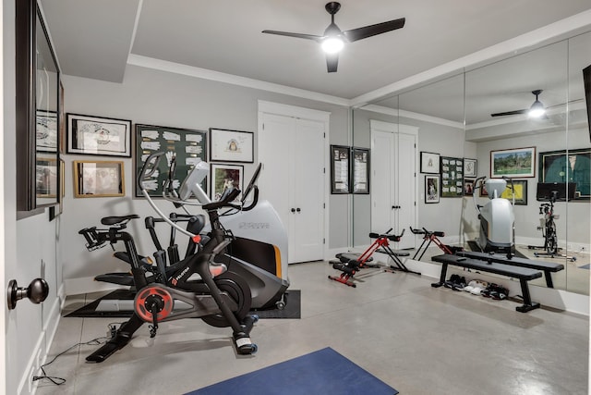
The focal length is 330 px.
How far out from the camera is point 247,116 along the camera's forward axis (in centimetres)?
506

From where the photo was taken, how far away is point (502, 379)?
217cm

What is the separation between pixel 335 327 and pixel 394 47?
10.6ft

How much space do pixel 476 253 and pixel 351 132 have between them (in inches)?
118

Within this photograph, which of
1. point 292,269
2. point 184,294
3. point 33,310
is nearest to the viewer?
point 33,310

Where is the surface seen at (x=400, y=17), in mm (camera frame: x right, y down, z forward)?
(1050, -1804, 3301)

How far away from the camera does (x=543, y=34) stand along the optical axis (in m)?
3.46

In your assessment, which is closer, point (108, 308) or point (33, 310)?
point (33, 310)

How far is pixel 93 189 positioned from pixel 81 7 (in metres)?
2.11

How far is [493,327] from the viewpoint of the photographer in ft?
9.80

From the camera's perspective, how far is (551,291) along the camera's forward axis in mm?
3525

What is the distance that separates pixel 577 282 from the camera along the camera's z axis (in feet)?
11.1

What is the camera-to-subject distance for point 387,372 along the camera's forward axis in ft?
7.40

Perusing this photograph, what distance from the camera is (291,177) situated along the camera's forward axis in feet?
18.0

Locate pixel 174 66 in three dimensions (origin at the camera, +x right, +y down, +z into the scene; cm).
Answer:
(-162, -176, 442)

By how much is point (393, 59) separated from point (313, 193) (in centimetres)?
244

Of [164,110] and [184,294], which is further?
[164,110]

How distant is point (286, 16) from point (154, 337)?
10.5ft

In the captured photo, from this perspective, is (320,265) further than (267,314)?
Yes

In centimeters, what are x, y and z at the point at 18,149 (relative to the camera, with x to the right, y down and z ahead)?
(-133, -23, 158)

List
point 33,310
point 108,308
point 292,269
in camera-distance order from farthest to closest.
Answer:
point 292,269 > point 108,308 > point 33,310

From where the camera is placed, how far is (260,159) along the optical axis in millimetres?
5164

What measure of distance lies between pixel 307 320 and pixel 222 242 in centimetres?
120
